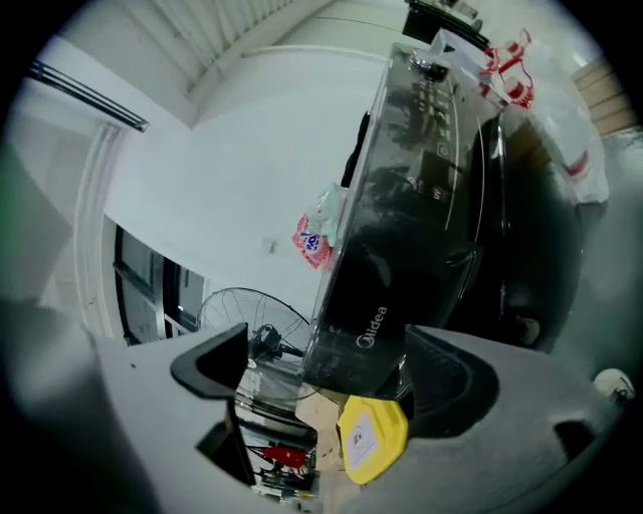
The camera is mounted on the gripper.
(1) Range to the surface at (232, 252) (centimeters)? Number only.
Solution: 101
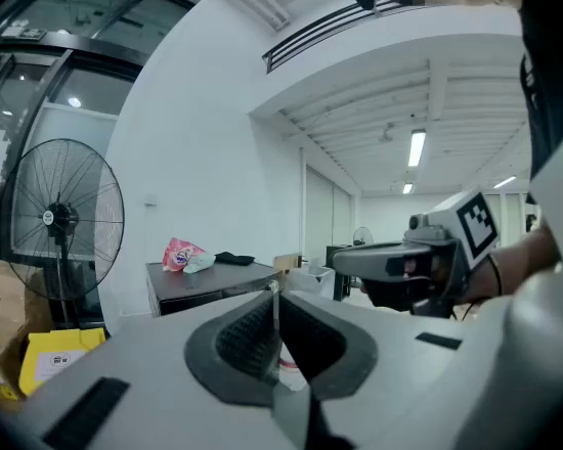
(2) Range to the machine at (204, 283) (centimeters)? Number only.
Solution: 57
